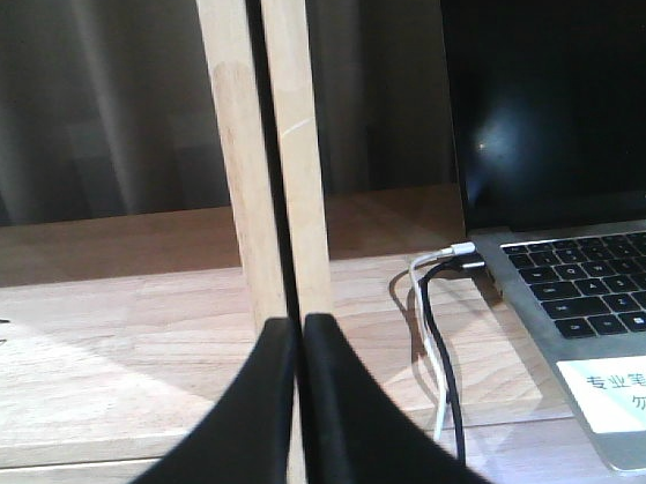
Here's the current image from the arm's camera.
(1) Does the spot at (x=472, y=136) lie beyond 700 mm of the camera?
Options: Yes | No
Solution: No
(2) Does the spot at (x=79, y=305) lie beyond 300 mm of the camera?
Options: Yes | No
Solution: Yes
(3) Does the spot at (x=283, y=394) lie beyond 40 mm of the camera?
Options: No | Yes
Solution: Yes
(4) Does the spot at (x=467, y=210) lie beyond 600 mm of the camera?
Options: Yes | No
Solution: No
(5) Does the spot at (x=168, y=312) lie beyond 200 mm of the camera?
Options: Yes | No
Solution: Yes
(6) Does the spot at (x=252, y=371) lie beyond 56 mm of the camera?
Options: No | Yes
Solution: Yes
